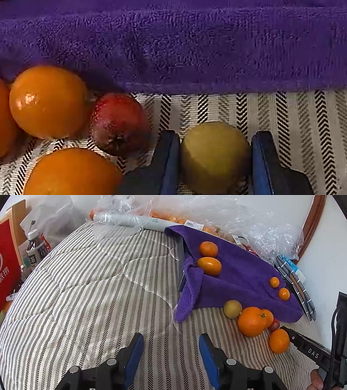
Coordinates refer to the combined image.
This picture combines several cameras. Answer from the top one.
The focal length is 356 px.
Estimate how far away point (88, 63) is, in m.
0.141
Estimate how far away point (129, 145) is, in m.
0.125
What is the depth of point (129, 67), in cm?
14.0
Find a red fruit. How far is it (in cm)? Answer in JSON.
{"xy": [120, 122], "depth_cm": 12.2}
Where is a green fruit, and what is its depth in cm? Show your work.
Position in the image: (215, 157)
Opposite edges: (181, 158), (248, 158)
Size in pixels = 248 − 181 = 67 px
Actual size ≈ 2.1 cm
Depth = focal length × actual size ÷ size in pixels = 356 × 2.1 ÷ 67 = 11.2 cm
